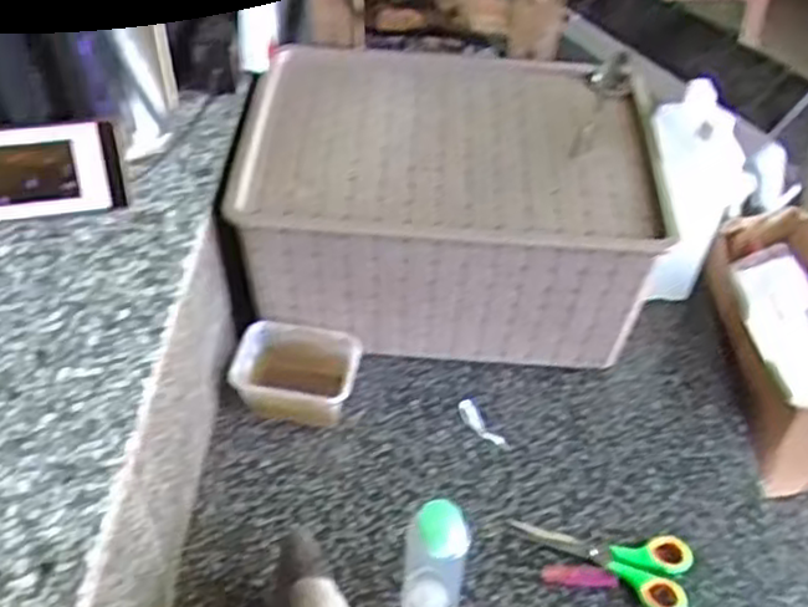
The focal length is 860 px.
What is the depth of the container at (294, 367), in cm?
80.1
